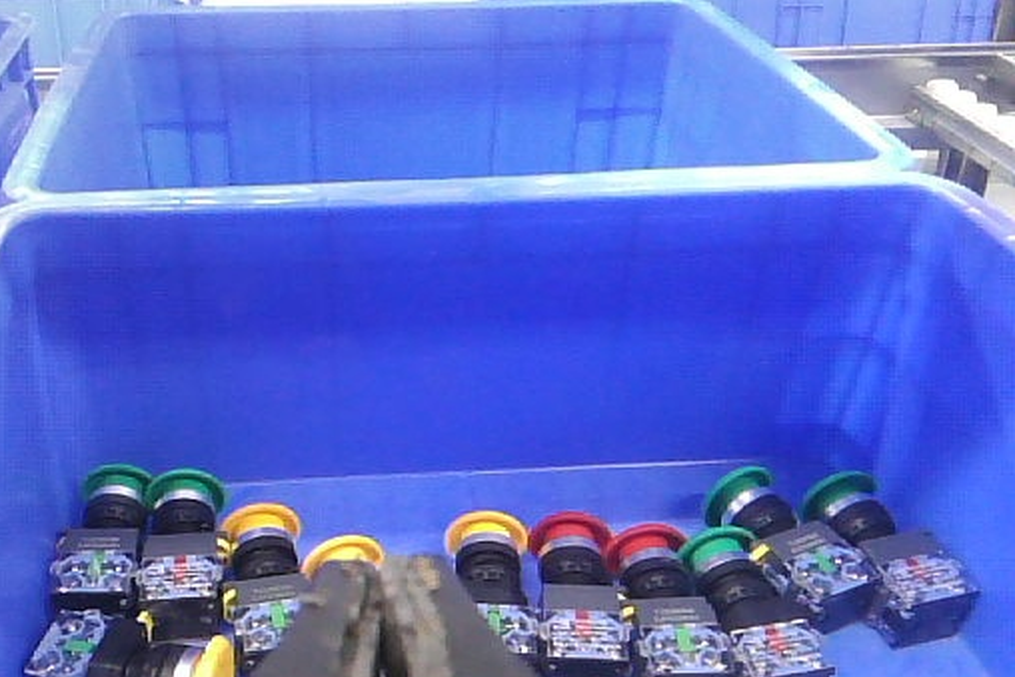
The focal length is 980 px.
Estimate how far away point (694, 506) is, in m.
0.500
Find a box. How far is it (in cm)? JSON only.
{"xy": [204, 98], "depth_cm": 69.9}
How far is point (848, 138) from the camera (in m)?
0.502
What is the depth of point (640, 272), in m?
0.459
